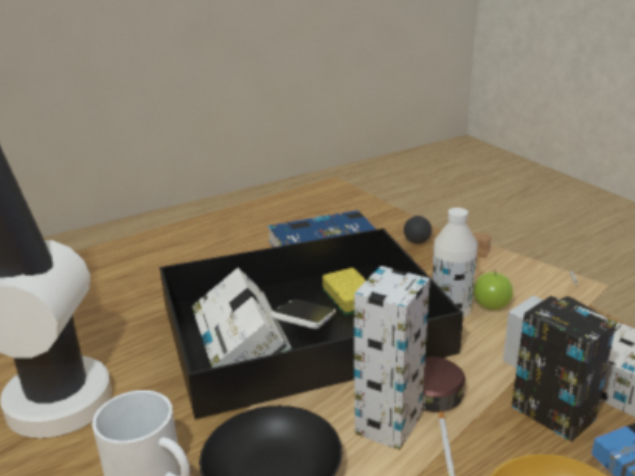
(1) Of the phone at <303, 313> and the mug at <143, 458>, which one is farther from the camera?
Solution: Looks like the phone.
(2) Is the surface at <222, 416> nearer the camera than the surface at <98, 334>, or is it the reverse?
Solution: That's the surface at <222, 416>.
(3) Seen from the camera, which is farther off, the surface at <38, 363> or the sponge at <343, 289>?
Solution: The sponge at <343, 289>, by depth.
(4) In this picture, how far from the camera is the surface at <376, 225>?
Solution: Around 143.7 cm.
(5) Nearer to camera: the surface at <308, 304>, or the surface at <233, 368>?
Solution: The surface at <233, 368> is in front.
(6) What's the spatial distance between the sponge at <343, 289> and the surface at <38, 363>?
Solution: Roughly 47.8 cm in a straight line.
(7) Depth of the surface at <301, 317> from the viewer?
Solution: Somewhere near 101.3 cm.
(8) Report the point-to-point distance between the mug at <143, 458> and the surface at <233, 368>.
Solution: The distance is about 17.3 cm.
